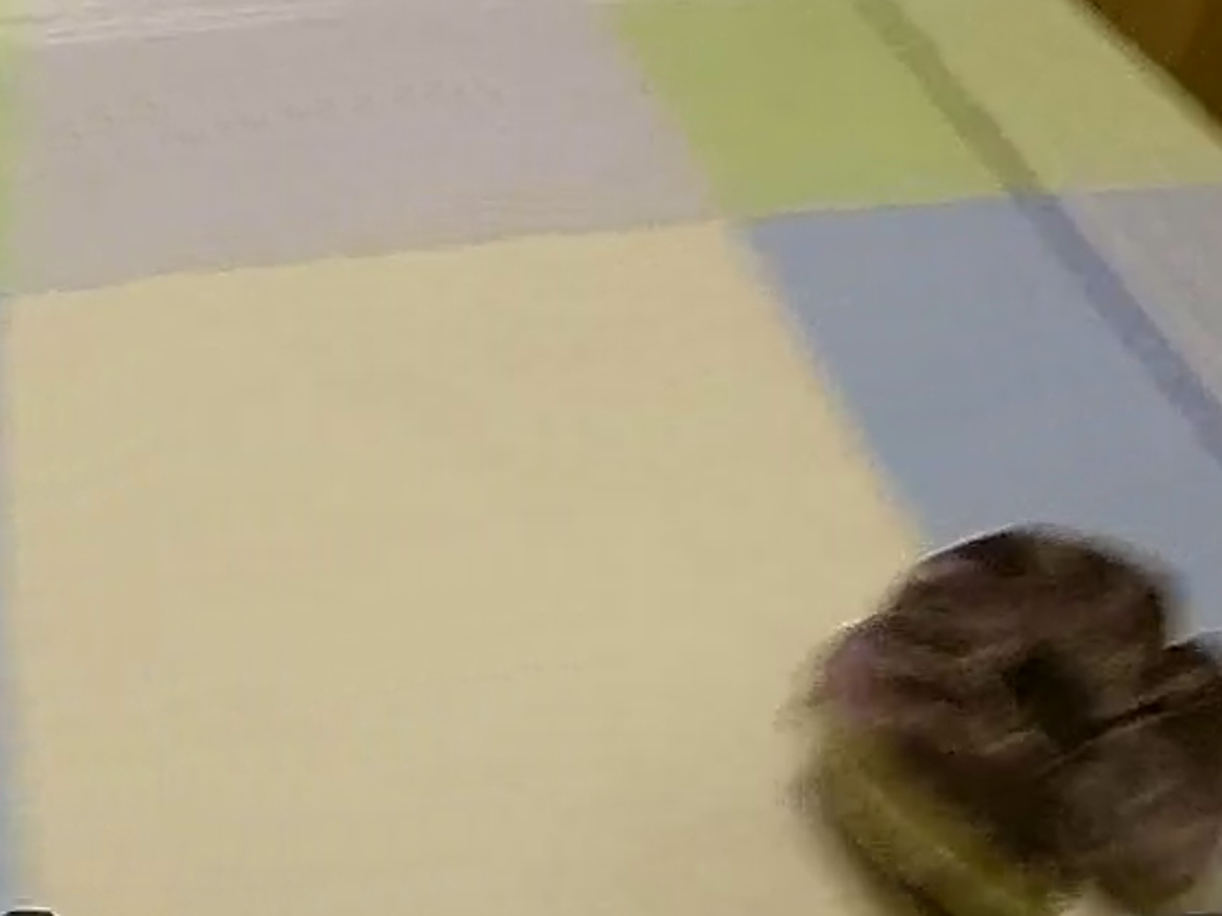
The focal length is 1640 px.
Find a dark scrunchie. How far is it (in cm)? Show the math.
Position in the image: (1024, 726)
Edges: (865, 903), (1186, 619)
Size in pixels = sqrt((1186 - 865)^2 + (903 - 619)^2) = 429 px
True size ≈ 5.9 cm
Distance = focal length * true size / size in pixels = 1640 * 5.9 / 429 = 22.6 cm
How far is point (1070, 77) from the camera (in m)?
0.406
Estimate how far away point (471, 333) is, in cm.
29.4
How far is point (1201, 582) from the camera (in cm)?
27.5
